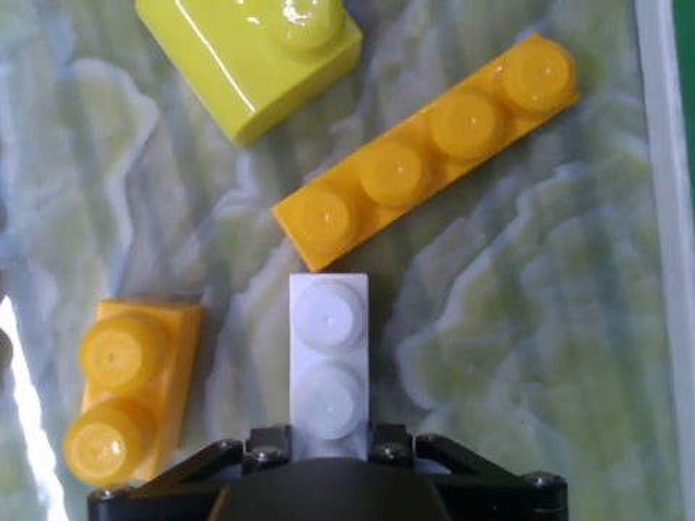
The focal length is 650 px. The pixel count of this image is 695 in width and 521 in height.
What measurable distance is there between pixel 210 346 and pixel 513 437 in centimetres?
13.5

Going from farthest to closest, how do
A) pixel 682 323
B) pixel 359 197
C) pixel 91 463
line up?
pixel 682 323 > pixel 359 197 > pixel 91 463

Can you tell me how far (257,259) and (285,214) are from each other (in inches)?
1.53

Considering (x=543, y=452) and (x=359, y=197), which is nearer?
(x=359, y=197)

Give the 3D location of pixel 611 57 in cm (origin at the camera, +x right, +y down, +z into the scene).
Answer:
(11.2, -8.6, 27.9)

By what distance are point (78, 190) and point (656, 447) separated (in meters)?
0.268

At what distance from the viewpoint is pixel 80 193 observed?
27.4cm

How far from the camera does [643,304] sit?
0.924ft

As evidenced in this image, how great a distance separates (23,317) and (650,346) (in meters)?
0.266

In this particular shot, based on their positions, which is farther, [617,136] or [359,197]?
[617,136]

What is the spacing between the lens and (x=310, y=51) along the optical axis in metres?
0.226

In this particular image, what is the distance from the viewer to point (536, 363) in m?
0.281

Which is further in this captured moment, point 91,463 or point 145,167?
point 145,167

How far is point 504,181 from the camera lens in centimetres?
27.9

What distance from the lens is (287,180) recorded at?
0.907 ft

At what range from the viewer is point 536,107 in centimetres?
24.2

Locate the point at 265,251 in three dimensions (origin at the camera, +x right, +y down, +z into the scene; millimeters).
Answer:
(-35, -4, 277)

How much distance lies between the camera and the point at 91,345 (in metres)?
0.220

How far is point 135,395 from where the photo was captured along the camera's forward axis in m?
0.235

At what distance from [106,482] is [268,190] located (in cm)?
12.8

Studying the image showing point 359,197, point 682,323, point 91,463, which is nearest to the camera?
point 91,463

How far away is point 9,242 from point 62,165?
0.039 m

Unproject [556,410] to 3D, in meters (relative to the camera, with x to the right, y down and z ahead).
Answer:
(0.089, 0.064, 0.282)
